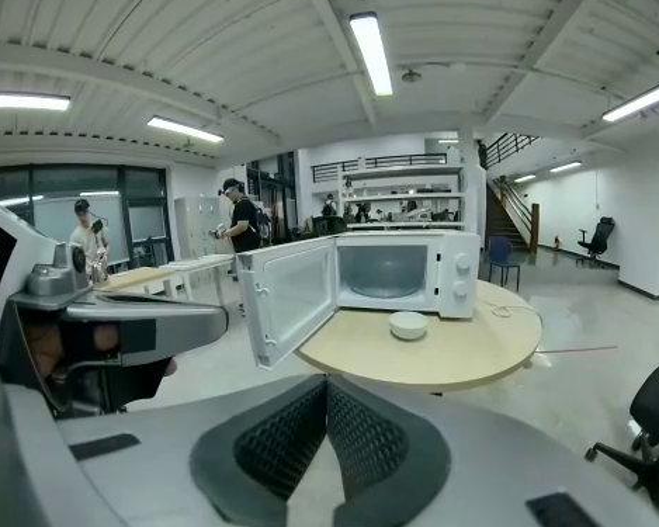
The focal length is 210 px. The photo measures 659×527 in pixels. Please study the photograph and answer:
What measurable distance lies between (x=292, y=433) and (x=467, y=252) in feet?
1.982

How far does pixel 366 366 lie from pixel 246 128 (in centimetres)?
388.8

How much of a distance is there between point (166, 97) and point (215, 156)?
2.824 m

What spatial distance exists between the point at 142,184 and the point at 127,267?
1.647 m

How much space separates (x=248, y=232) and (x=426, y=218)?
258.1 centimetres

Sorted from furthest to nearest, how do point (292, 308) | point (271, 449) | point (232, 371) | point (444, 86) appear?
point (444, 86)
point (232, 371)
point (292, 308)
point (271, 449)

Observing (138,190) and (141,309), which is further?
(138,190)

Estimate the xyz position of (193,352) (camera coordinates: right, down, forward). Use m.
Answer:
(-1.297, 0.841, 1.732)

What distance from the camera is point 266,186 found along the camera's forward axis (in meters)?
5.342

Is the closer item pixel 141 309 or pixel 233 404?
pixel 233 404

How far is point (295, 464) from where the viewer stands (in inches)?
2.95

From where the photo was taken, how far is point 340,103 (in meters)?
2.863

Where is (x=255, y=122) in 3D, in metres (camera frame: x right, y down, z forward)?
(-1.274, -2.434, 3.190)

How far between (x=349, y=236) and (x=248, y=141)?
4300 millimetres

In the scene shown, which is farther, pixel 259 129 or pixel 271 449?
pixel 259 129

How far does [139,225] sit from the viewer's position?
327.5 cm

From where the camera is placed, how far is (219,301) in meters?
2.895

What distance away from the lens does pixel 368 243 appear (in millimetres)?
646

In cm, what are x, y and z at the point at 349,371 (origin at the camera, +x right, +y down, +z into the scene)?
(4.2, 22.6, 41.5)

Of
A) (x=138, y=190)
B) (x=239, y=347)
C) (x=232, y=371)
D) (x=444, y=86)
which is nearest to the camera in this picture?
(x=232, y=371)

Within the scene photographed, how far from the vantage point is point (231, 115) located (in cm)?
271.0

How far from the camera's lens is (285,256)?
18.21 inches

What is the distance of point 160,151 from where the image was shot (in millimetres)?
3217
